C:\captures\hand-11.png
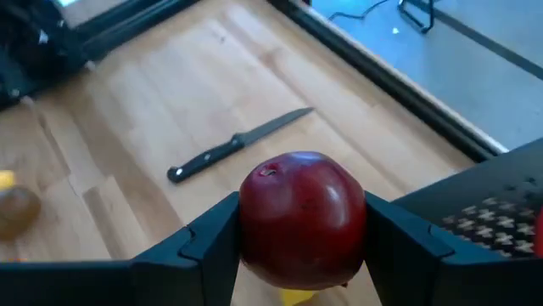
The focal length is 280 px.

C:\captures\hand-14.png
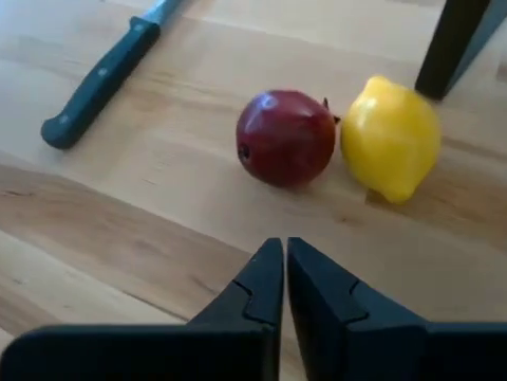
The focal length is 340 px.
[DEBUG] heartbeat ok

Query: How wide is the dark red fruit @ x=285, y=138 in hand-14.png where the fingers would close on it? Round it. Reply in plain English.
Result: Probably around 5 centimetres.
